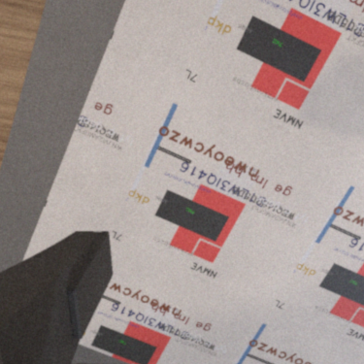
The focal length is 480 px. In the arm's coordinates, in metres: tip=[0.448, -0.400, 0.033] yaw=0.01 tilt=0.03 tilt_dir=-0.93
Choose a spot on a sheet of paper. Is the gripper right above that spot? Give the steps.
Sheet of paper: pixel (318, 106)
Spot straight below the gripper: (257, 121)
Error right in the image ≈ 0.028 m
Error up in the image ≈ 0.008 m
Image right, in the arm's axes = (cos(yaw), sin(yaw)) = (cos(0.01), sin(0.01)) = (1.000, 0.010)
Image up, in the arm's axes = (-sin(yaw), cos(yaw)) = (-0.010, 1.000)
Move = error right × image right + error up × image up = 0.028 × (1.000, 0.010) + 0.008 × (-0.010, 1.000) = (0.028, 0.008) m
Goal = tip + move = (0.448, -0.400) + (0.028, 0.008) = (0.476, -0.392) m
Distance to move = √(0.028² + 0.008²) = 0.029 m
Lined up (within 0.02 m)? 0.029 ≥ 0.02, so no
